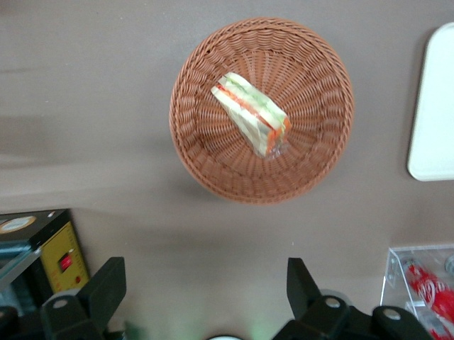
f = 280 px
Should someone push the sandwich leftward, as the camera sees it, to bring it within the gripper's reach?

Yes

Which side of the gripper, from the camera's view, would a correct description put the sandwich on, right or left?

Right

